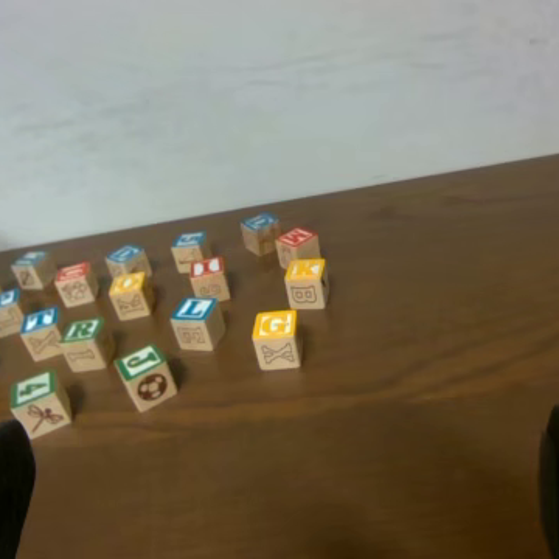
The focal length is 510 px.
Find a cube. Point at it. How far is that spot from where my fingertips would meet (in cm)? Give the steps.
Where the fingertips would meet: pixel (274, 462), depth: about 9.5 cm
Cube: pixel (145, 371), depth: about 34.1 cm
Forward = object depth - fingertip depth = 34.1 - 9.5 = 24.6 cm
Right of the fingertips: about -8.8 cm
Down from the fingertips: about 2.9 cm
Total distance = sqrt(forward^2 + right^2 + down^2) = sqrt(24.6^2 + (-8.8)^2 + 2.9^2) = 26.3 cm
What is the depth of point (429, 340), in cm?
35.5
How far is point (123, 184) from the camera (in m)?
0.609
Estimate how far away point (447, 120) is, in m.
0.574
